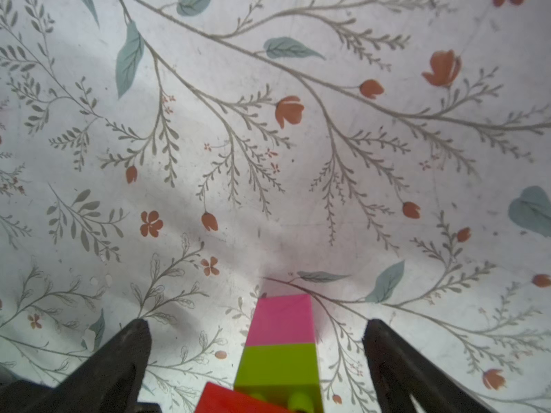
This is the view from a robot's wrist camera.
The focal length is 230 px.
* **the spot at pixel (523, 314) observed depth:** 13.1 centimetres
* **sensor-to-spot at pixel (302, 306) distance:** 12.8 centimetres
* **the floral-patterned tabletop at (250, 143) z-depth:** 13.0 centimetres
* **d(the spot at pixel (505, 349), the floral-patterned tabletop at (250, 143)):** 17.1 centimetres
